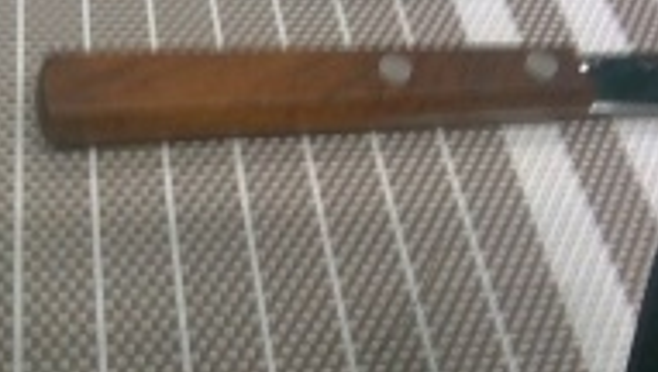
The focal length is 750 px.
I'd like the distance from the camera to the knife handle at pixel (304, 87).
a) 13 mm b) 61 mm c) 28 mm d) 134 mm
d)
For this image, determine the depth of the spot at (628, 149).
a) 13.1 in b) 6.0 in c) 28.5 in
b)
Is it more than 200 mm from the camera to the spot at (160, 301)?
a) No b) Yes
a)
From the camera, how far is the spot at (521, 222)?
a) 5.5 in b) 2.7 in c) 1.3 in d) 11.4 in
a)
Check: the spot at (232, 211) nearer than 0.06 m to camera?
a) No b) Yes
a)
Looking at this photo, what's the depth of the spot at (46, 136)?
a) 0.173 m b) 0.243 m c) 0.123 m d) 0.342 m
c)
